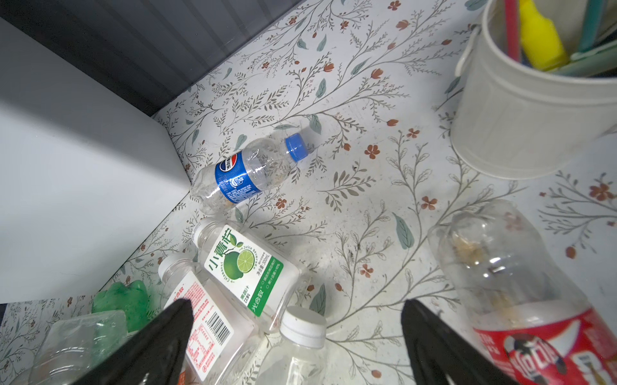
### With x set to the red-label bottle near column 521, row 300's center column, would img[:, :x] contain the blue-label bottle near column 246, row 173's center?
yes

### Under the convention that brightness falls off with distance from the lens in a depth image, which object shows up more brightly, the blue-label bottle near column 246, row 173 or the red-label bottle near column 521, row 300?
the red-label bottle

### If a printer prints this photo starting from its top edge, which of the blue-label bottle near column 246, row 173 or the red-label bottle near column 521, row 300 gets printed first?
the blue-label bottle

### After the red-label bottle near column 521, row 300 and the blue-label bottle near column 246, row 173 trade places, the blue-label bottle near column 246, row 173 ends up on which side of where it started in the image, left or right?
right

